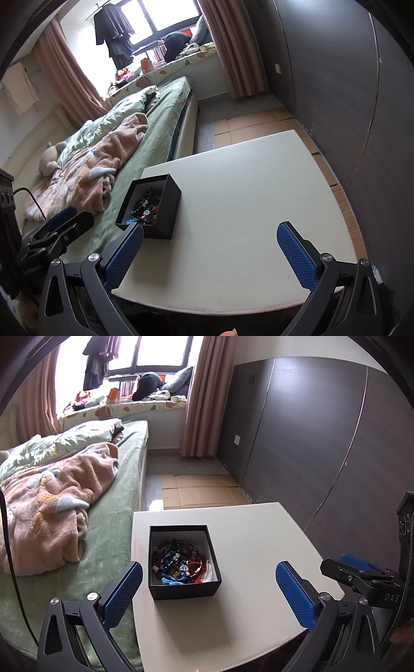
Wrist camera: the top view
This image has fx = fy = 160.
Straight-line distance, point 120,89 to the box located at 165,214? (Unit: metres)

1.991 m

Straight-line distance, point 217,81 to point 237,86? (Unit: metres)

0.256 m

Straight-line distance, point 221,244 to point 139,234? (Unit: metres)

0.173 m

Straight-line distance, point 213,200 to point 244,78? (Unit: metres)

1.526 m

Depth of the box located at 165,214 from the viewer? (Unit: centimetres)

27.5 cm

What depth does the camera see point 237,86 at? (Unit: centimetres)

143.2 cm

